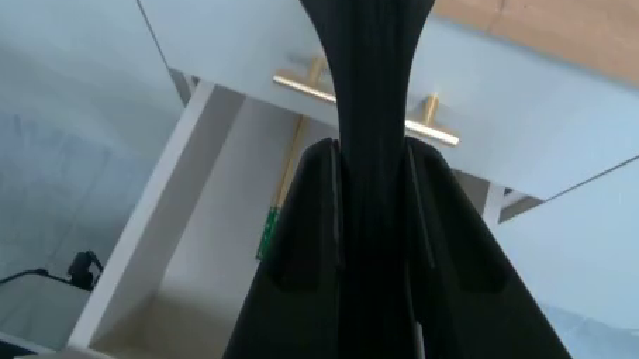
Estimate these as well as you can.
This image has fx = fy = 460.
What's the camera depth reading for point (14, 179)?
92.1 centimetres

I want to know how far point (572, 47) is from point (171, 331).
50.0 centimetres

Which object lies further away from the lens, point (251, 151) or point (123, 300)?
point (251, 151)

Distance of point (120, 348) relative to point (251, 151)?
26.6 centimetres

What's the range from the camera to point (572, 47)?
23.0 centimetres

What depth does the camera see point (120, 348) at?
48.5 centimetres

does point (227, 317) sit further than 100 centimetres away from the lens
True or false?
false

